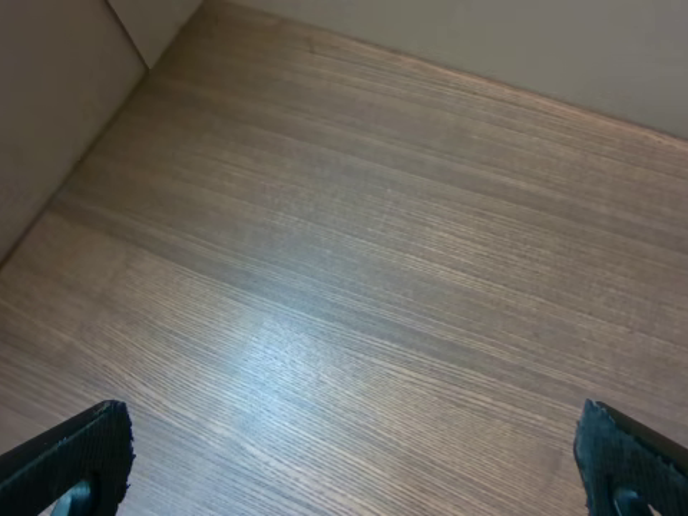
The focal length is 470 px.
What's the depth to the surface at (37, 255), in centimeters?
about 41.3 centimeters

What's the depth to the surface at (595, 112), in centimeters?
about 40.4 centimeters

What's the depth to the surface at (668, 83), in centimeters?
about 35.0 centimeters

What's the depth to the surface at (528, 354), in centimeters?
about 33.4 centimeters

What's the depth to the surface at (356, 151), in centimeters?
about 41.7 centimeters

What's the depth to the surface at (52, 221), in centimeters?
about 42.5 centimeters

